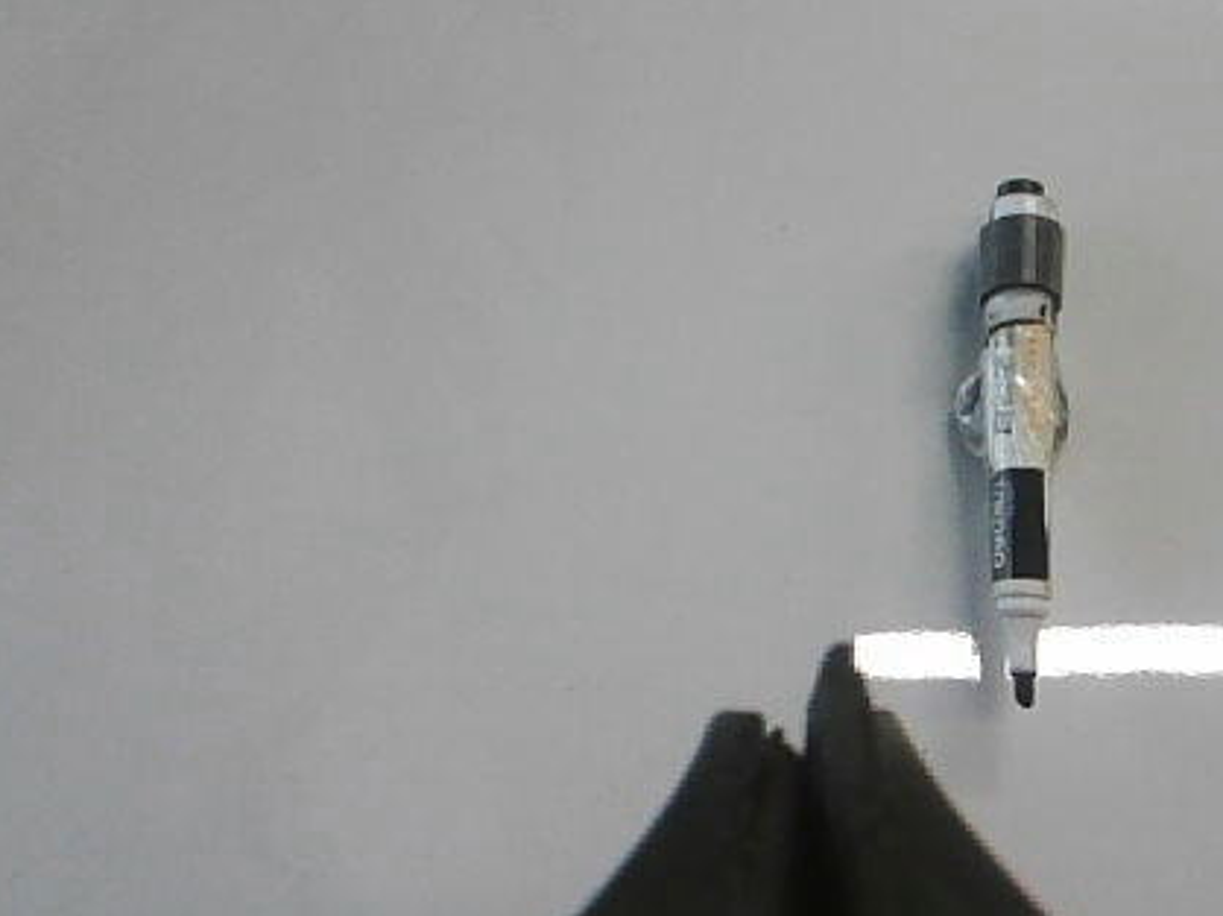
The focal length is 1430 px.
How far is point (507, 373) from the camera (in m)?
0.39
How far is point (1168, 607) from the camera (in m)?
0.38
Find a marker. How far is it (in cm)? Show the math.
Location: (1013, 405)
Endpoints: (1012, 179), (1012, 689)
Size in pixels = 689 - 179 = 510 px
Actual size ≈ 13.3 cm
Distance = focal length * actual size / size in pixels = 1430 * 13.3 / 510 = 37.3 cm
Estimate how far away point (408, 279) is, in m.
0.39
